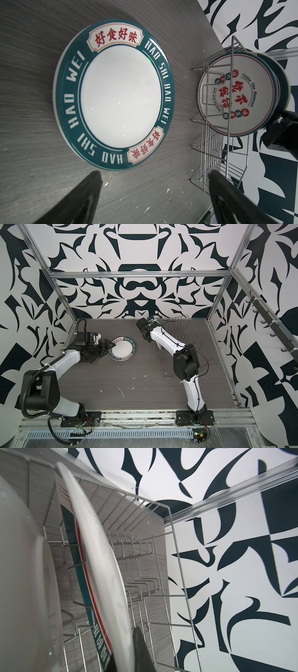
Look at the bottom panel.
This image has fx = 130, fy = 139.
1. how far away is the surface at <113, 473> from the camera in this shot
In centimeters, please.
34.0 centimeters
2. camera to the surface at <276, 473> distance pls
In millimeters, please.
405 millimeters
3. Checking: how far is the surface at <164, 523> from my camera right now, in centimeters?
59.3 centimeters
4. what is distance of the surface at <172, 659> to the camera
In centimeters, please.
44.9 centimeters
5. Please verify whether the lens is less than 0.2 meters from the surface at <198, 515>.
No
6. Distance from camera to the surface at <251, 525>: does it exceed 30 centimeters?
Yes
